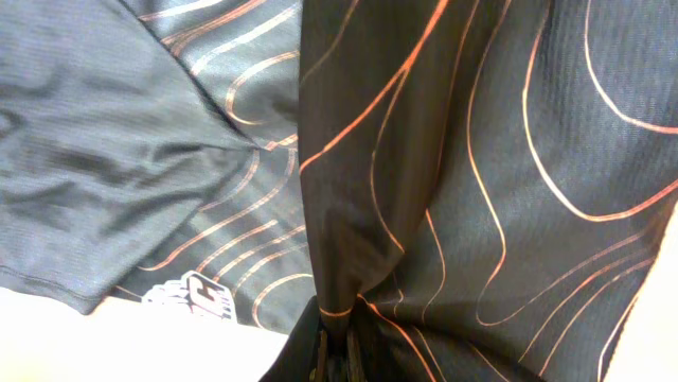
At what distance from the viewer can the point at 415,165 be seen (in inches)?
5.20

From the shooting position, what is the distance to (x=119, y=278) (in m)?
0.19

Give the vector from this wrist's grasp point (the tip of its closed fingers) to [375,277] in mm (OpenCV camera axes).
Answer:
(17, 2, 49)

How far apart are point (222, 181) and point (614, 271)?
169mm

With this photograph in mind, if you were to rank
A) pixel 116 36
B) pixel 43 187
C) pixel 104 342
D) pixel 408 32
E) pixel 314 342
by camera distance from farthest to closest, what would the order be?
pixel 104 342 → pixel 43 187 → pixel 116 36 → pixel 408 32 → pixel 314 342

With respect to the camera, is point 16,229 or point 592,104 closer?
point 592,104

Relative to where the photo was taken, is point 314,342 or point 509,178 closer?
point 314,342

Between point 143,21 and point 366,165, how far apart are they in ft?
0.34

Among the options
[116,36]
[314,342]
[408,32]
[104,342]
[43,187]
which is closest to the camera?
[314,342]

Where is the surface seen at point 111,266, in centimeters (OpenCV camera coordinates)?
(-12.4, 4.3, 18.8)

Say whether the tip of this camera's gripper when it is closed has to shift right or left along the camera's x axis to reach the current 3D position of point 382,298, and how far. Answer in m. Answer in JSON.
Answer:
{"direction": "right", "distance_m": 0.021}

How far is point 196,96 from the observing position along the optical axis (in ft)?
0.46

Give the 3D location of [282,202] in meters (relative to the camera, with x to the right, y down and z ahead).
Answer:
(-0.024, 0.006, 0.156)

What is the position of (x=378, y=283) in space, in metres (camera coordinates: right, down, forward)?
(0.018, 0.040, 0.147)

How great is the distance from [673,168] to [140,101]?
20.9 cm

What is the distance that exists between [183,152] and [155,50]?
42 mm

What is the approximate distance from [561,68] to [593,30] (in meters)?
0.01

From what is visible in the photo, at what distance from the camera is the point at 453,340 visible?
0.15 m

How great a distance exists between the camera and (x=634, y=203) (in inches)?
5.01

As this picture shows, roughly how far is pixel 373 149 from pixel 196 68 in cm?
7.7

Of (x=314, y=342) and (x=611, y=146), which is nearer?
(x=314, y=342)

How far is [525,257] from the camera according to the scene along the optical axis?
0.460ft

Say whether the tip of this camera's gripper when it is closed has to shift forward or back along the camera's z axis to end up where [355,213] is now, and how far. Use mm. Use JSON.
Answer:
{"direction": "forward", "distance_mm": 41}

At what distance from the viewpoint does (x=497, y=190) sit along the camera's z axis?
135mm

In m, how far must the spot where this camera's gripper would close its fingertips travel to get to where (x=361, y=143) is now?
0.06

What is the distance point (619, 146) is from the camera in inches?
4.81

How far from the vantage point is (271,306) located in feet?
0.60
